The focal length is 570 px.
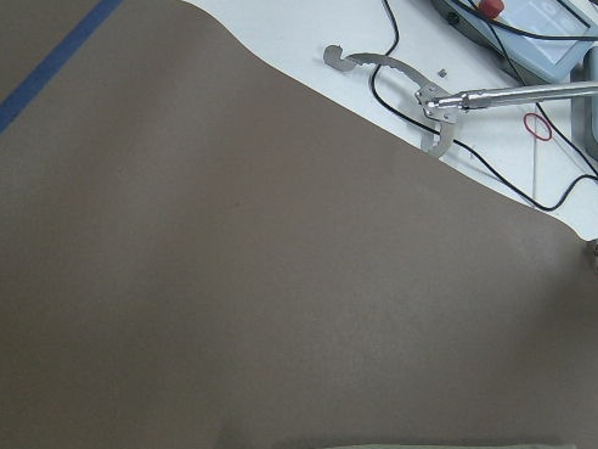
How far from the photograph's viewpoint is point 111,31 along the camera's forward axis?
334mm

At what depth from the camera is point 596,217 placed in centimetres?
63.0

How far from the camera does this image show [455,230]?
0.36m

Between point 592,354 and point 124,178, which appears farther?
point 592,354

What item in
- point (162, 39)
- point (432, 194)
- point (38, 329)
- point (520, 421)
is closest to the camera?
point (38, 329)

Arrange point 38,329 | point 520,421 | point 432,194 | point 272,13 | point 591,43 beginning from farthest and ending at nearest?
point 591,43 > point 272,13 > point 432,194 > point 520,421 > point 38,329

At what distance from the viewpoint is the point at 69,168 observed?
27.7 centimetres

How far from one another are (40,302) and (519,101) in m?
0.54

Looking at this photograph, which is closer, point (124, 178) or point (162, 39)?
point (124, 178)

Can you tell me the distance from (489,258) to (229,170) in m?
0.18

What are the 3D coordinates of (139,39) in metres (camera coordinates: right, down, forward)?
(-0.094, -0.109, 0.339)

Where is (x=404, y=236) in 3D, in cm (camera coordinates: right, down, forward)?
(6.4, 0.7, 34.4)

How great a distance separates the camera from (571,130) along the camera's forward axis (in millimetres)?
704

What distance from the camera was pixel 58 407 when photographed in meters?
0.22

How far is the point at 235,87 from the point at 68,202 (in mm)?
132

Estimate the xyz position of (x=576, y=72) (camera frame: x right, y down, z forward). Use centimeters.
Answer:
(37.6, -20.5, 76.9)

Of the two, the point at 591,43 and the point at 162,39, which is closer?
the point at 162,39

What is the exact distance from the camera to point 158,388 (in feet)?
0.78

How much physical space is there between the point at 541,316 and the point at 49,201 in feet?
0.96

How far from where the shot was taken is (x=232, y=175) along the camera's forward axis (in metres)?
0.32

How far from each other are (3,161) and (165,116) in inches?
3.47

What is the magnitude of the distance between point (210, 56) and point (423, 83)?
0.30 metres

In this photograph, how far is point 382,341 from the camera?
0.977ft
